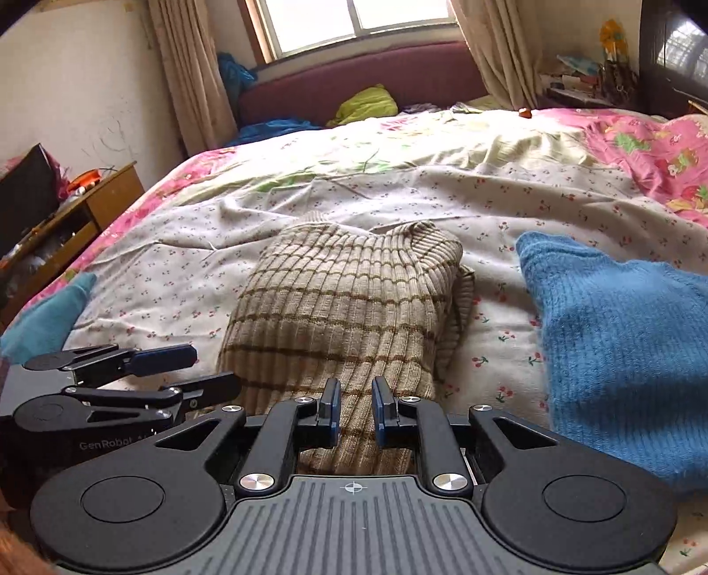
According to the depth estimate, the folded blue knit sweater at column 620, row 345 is 148 millimetres from the camera.
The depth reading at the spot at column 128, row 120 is 1621 millimetres.
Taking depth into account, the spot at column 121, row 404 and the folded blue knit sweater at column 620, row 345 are 276 millimetres apart.
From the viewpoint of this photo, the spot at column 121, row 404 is 129 millimetres away.
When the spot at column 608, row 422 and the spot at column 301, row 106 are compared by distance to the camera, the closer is the spot at column 608, row 422.
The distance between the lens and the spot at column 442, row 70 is 1551 millimetres.
